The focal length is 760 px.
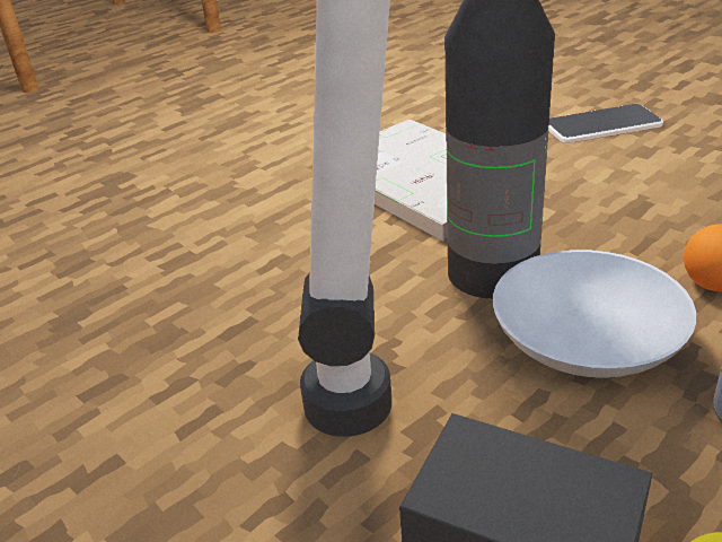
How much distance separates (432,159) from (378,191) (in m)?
0.095

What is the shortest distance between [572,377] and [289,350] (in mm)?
241

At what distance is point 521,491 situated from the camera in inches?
17.60

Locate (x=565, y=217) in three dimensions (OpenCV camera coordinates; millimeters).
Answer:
(221, -58, 819)

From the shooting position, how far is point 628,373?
573 millimetres

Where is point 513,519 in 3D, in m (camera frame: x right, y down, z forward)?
(0.087, 0.141, 0.431)

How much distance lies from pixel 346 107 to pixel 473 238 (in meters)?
0.269

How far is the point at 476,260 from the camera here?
0.690 meters

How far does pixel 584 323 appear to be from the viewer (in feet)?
2.175

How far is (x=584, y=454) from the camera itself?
46.7cm

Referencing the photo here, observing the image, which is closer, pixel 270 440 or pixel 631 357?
pixel 270 440

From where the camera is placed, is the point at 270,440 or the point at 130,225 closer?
the point at 270,440

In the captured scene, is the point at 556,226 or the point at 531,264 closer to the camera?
the point at 531,264

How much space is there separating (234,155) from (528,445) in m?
0.658

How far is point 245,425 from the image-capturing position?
0.598m

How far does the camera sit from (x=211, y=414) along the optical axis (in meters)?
0.610

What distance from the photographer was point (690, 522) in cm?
49.5
